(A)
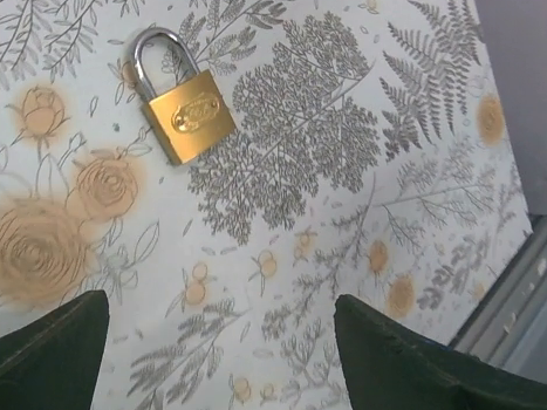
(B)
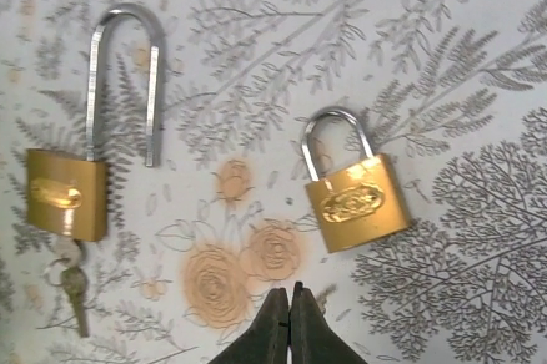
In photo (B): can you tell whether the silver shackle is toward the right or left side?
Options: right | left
left
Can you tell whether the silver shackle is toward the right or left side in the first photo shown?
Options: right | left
left
